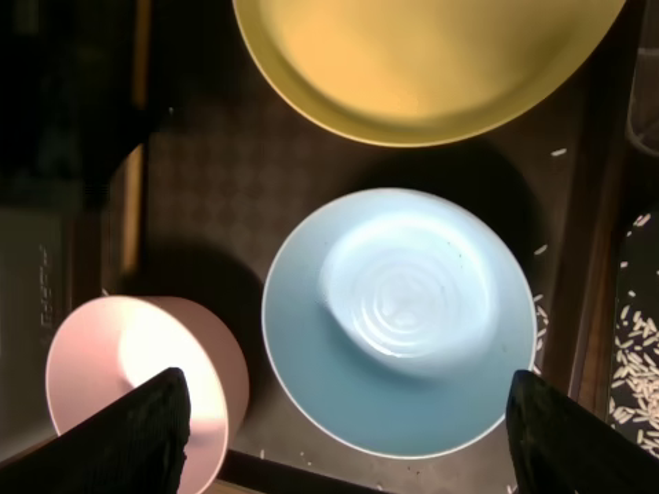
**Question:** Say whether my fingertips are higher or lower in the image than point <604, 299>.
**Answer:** Lower

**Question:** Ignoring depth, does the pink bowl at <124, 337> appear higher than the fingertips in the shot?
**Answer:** Yes

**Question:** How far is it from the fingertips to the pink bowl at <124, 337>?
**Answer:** Approx. 9 inches

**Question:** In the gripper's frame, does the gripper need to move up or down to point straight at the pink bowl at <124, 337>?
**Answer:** Down

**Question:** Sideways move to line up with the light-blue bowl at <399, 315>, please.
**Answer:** Right by 1 inch

